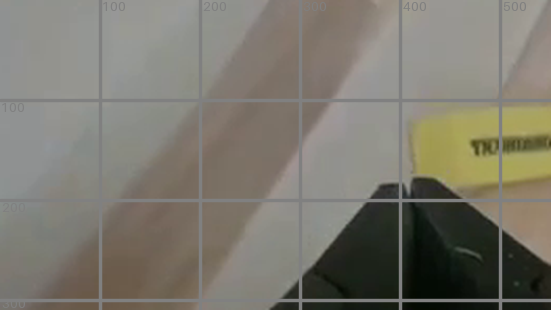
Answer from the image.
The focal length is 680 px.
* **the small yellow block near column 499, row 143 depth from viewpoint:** 20.2 centimetres.
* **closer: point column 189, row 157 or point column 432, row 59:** Point column 189, row 157.
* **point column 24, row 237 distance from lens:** 14.6 centimetres.
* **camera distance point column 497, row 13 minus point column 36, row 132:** 6.2 centimetres.
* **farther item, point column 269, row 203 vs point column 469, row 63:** Point column 469, row 63.
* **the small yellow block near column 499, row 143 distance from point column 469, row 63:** 2.6 centimetres.
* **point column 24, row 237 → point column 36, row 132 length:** 2.2 centimetres.
